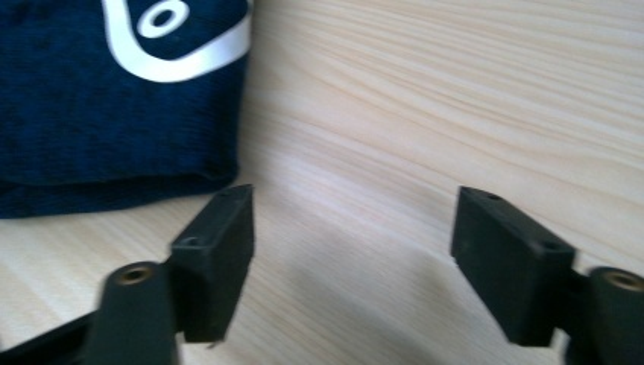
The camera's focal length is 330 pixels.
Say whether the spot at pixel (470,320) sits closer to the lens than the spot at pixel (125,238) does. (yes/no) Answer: Yes.
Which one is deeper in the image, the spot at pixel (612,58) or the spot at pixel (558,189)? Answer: spot at pixel (612,58)
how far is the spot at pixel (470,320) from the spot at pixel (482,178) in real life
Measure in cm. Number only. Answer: 5.6
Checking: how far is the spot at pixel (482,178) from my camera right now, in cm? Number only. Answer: 13.6
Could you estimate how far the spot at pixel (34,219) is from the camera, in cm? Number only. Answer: 14.3
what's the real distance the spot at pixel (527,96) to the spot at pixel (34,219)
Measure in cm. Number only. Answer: 23.0
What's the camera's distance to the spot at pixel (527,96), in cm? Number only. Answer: 15.4
